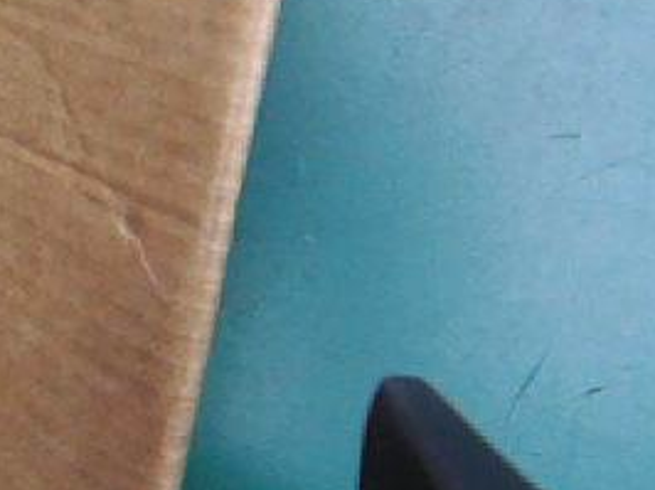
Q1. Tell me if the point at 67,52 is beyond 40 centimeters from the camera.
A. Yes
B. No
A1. B

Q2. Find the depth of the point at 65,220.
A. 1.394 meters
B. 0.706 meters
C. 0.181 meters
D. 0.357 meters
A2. C

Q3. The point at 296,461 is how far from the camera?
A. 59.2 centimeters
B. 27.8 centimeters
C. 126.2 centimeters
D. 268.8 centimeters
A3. B

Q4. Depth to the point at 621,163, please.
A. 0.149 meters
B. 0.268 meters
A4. B

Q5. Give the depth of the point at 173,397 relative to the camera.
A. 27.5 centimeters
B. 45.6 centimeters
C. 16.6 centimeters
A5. C

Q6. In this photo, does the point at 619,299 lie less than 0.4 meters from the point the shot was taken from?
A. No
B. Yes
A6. B

